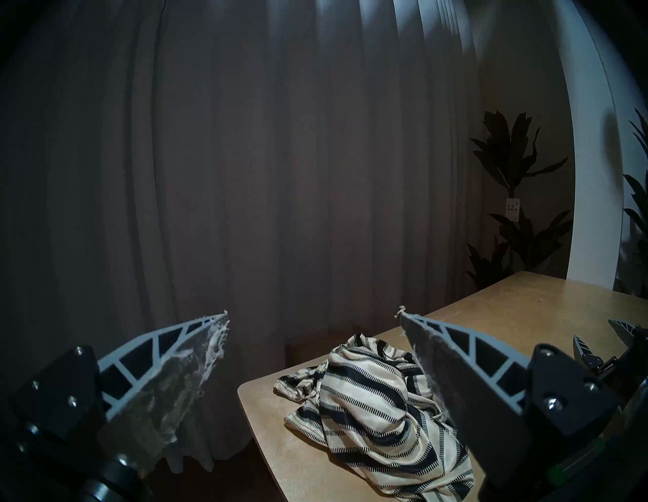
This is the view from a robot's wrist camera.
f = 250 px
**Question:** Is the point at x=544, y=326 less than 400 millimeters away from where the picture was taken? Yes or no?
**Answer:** no

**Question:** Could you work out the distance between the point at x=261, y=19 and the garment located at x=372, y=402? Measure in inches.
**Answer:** 47.4 inches

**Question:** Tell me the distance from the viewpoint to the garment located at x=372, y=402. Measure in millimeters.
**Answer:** 239 millimeters

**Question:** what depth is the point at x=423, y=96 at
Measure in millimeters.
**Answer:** 1174 millimeters

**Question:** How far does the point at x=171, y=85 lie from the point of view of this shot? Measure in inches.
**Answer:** 27.0 inches

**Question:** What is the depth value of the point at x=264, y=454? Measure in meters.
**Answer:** 0.265 meters

